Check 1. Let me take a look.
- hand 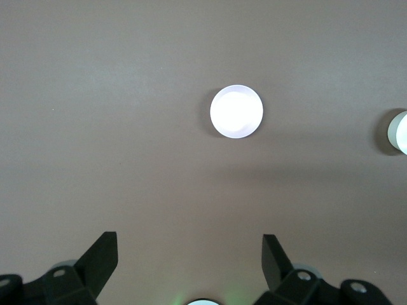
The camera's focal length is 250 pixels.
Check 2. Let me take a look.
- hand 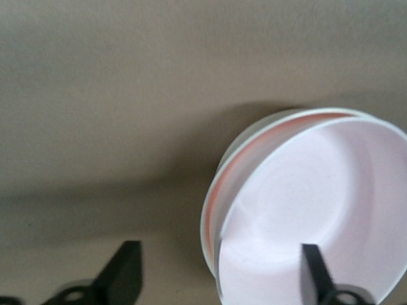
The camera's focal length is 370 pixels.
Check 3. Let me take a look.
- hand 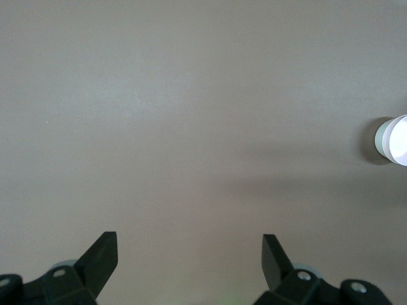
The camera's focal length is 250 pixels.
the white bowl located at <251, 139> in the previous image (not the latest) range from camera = 166 mm
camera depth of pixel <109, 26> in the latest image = 579 mm
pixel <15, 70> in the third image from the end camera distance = 579 mm
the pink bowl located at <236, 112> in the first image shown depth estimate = 599 mm
